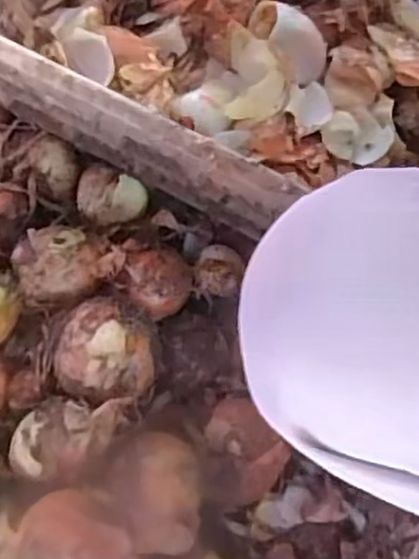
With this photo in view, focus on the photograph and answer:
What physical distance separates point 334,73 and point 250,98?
0.351 feet

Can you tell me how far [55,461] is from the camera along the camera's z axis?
1.804 ft

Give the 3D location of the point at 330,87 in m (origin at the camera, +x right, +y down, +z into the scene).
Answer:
(0.109, -0.175, 0.582)

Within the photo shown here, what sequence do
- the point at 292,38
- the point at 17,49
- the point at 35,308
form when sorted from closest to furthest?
the point at 17,49, the point at 292,38, the point at 35,308

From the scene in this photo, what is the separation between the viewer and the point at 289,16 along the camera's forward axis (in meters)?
0.54

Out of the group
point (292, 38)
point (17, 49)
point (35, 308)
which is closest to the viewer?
point (17, 49)

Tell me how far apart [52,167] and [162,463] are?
31.9 cm

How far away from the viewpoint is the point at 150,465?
1.790ft

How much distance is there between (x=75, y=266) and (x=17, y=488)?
186mm

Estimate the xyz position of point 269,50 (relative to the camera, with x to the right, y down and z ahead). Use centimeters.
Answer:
(5.0, -18.9, 53.1)

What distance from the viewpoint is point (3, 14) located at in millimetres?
667

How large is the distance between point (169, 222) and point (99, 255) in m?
0.08

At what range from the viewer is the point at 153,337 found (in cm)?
60.0

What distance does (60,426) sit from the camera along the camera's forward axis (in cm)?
55.1

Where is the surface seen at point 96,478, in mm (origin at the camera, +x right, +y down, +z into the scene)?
(-85, 151, 547)

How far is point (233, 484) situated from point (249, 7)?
1.395ft

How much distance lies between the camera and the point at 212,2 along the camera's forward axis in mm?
557

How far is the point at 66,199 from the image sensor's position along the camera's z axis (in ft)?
2.31

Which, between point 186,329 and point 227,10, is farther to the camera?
point 186,329

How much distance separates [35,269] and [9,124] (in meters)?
0.18

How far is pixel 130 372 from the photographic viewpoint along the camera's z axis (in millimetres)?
564

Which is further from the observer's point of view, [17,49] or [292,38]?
[292,38]
